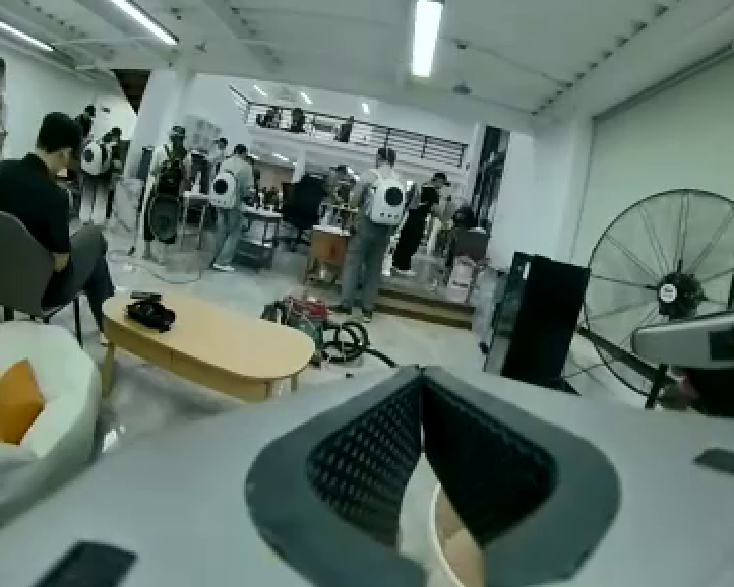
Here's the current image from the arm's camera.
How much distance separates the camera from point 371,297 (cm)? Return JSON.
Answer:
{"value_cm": 343.5}
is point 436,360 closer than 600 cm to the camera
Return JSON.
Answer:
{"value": true}
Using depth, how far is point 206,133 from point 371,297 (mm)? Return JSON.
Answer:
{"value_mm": 4448}
